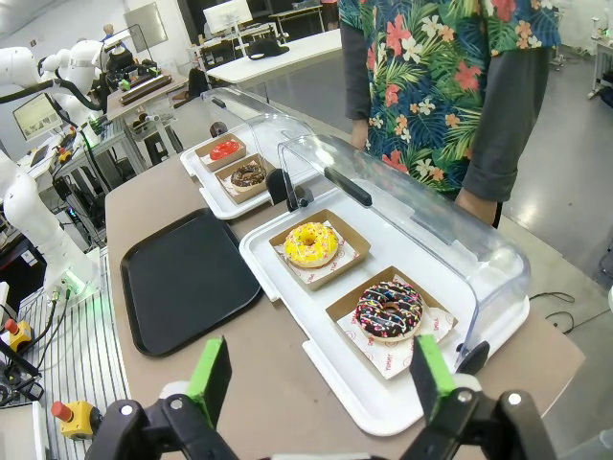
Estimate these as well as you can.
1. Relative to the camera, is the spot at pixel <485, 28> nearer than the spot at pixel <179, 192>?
Yes
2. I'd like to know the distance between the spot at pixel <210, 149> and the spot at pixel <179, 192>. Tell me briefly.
Estimated: 183 millimetres.
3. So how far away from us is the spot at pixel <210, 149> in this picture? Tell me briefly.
Depth: 1005 millimetres.
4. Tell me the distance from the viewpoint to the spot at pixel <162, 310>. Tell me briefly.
Looks like 598 millimetres.
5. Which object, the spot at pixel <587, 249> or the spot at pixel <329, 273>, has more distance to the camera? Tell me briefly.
The spot at pixel <587, 249> is the farther one.
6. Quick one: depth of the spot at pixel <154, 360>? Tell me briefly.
It's roughly 518 millimetres from the lens.
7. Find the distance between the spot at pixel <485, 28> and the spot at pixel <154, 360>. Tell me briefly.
Around 720 millimetres, point to point.
